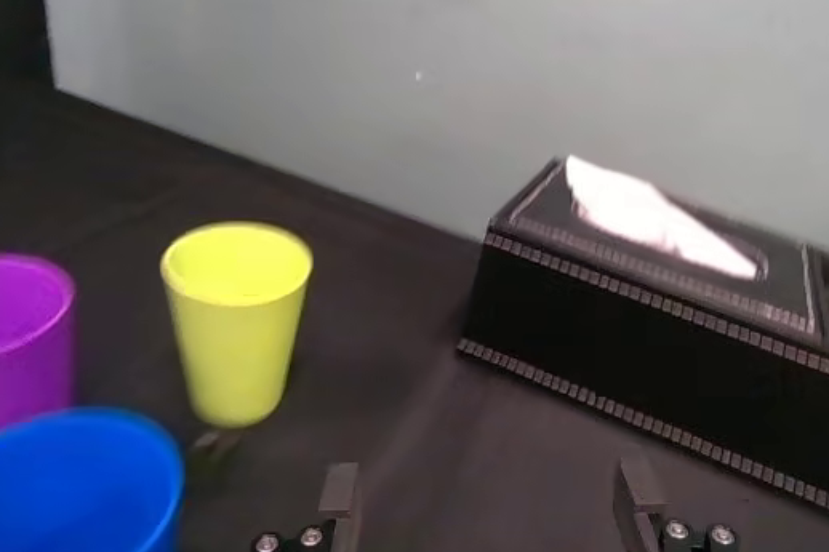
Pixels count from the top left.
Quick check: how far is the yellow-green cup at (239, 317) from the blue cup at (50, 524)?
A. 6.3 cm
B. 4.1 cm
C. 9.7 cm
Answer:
C
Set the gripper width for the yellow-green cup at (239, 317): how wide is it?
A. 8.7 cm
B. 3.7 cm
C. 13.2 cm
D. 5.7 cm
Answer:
D
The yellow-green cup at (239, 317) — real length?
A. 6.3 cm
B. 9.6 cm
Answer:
B
